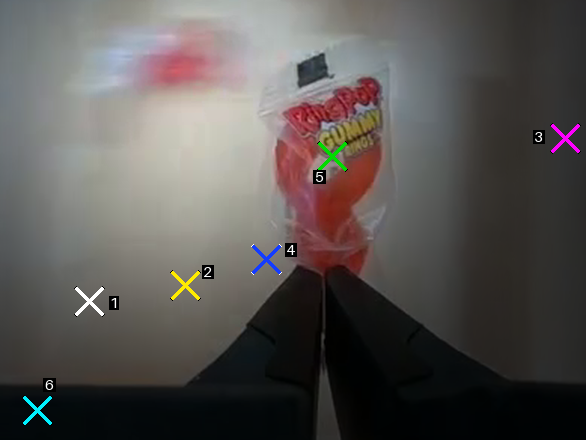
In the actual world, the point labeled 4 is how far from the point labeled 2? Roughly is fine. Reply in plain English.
The direct distance between the point labeled 4 and the point labeled 2 works out to 43 millimeters.

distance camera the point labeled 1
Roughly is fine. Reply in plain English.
Seen from the camera, the point labeled 1 lies at a depth of 247 millimeters.

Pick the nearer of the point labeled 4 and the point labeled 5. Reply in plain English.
Of the point labeled 4 and the point labeled 5, the lower depth value goes to the point labeled 5.

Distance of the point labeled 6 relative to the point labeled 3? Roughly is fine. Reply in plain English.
The distance from the point labeled 3 to the point labeled 6 is 272 millimeters.

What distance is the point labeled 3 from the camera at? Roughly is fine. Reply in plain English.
The depth of the point labeled 3 is 250 millimeters.

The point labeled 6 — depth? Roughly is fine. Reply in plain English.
The estimated depth of the point labeled 6 from the camera is 35 millimeters.

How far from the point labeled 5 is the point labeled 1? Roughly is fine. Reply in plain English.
The vector from the point labeled 1 to the point labeled 5 has a length of 188 millimeters.

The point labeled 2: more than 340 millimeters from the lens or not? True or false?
false

